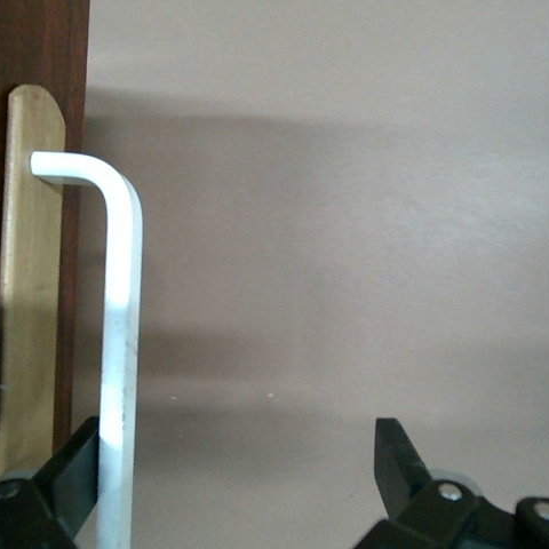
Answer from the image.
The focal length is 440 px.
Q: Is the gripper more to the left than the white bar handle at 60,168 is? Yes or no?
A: No.
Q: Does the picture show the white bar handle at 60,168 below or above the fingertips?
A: Above.
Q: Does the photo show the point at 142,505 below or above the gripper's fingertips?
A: Below.
